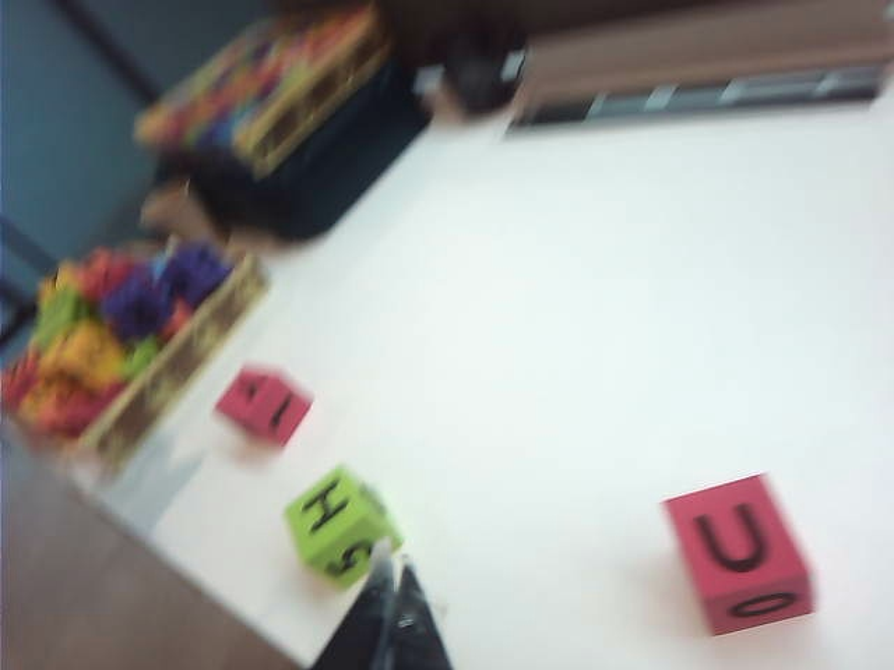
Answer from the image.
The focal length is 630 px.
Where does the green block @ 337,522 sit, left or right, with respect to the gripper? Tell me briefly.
Looks like left.
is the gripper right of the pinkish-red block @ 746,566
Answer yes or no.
No
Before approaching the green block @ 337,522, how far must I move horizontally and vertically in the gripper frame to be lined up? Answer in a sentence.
The gripper should go 7.1cm left and 23.4cm down.
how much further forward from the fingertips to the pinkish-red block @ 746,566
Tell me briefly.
Something like 12.7cm.
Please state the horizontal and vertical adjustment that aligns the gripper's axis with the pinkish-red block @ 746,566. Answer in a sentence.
You'd move 13.5cm right and 15.4cm down.
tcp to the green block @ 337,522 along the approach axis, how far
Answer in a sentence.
It's 21.9cm.
